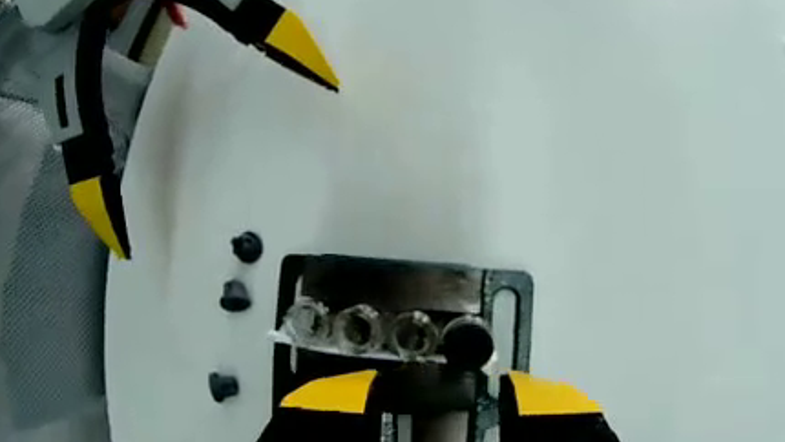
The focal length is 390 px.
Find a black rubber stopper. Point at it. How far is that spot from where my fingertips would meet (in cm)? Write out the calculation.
Where the fingertips would meet: pixel (445, 370), depth: about 12.5 cm
Black rubber stopper: pixel (468, 344), depth: about 13.5 cm
Forward = object depth - fingertip depth = 13.5 - 12.5 = 1.0 cm
Right of the fingertips: about 0.9 cm
Down from the fingertips: about -0.6 cm
Distance = sqrt(forward^2 + right^2 + down^2) = sqrt(1.0^2 + 0.9^2 + (-0.6)^2) = 1.5 cm
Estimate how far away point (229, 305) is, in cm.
19.4
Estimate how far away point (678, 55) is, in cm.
24.0
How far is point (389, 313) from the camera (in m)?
0.158
